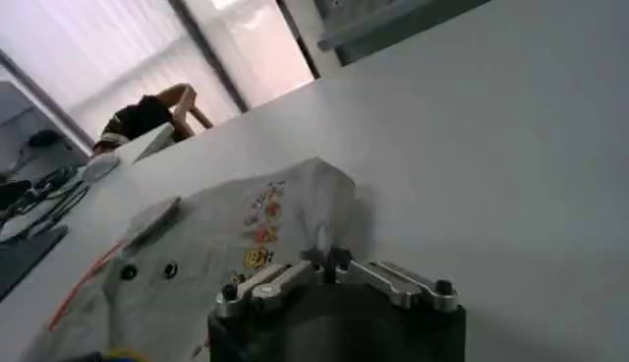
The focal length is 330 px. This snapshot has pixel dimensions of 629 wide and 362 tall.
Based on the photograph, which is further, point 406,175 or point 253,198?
point 253,198

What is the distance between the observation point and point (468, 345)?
0.146 metres

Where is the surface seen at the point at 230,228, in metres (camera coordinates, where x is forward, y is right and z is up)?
(0.282, -0.076, -0.036)

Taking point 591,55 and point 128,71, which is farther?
point 128,71

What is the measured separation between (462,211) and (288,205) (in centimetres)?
12.7

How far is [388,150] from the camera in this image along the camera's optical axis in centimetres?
29.2

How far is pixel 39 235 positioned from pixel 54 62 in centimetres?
191.1

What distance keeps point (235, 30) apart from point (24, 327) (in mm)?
1580

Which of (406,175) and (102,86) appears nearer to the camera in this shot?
(406,175)

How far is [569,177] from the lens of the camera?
0.184 m

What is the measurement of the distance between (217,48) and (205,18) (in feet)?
0.497

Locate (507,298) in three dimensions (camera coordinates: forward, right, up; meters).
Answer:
(0.150, 0.088, -0.052)

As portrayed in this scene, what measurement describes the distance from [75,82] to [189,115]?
2.503 ft

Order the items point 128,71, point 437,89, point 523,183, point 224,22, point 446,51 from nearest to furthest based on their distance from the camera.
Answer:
point 523,183 < point 437,89 < point 446,51 < point 224,22 < point 128,71

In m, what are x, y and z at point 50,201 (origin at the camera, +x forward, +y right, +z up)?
(0.824, -0.686, -0.036)

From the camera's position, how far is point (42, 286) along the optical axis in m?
0.441

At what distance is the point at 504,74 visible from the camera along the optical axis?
0.967 feet

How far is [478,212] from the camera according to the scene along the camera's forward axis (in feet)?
0.644

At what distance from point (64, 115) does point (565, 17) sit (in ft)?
8.910

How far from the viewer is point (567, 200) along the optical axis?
0.174 metres

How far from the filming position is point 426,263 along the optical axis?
18.6 cm

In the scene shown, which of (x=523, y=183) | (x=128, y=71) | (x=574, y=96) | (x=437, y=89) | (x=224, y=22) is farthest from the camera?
(x=128, y=71)

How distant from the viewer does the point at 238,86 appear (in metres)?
1.837
